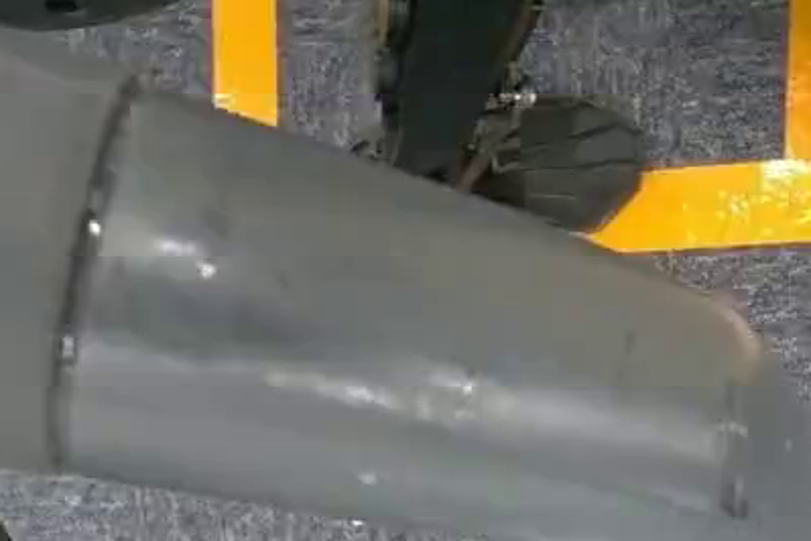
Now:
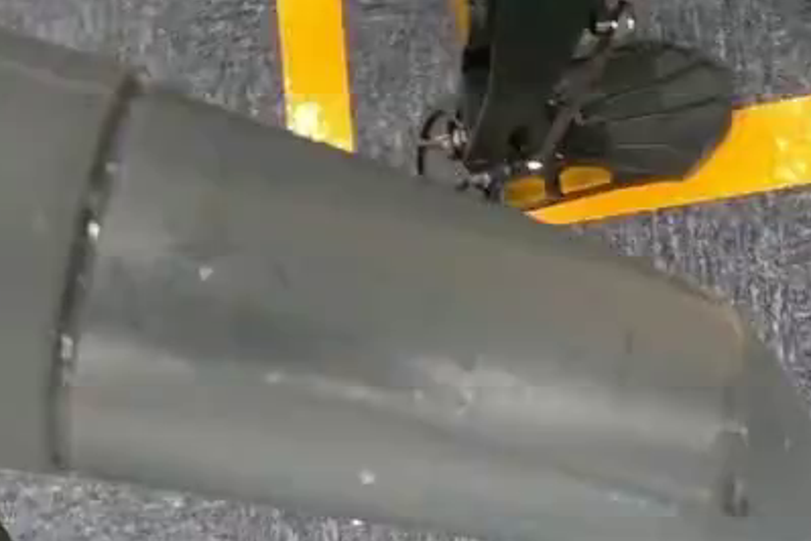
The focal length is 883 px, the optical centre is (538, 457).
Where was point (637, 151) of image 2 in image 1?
[550, 201]
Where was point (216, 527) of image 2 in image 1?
[113, 529]
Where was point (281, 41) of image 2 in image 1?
[214, 55]
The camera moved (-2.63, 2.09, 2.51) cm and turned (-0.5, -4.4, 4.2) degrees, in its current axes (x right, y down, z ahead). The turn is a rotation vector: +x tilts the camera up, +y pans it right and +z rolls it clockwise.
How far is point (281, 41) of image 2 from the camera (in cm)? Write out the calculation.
Match in image 1: (214, 55)
Lens distortion: small
Without the rotation = (214, 55) rotated by (0.5, 4.4, -4.2) degrees = (260, 78)
Disparity in y = 78 − 41 = 37 px
Pixels from centre = 78 − 457 = -379 px
Depth = (focal length × move down − pixels from centre × move ahead) ÷ disparity = (883 × 2.09 − (-379) × 2.51) ÷ 37 = (1845.47 − (-951.29)) ÷ 37 = 2796.76 ÷ 37 = 75.6 cm
